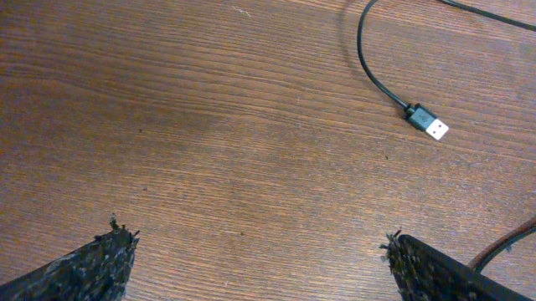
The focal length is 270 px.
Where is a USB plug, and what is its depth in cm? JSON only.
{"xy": [421, 117], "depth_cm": 20.6}
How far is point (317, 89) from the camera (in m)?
0.21
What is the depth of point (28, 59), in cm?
20.0
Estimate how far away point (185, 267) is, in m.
0.18
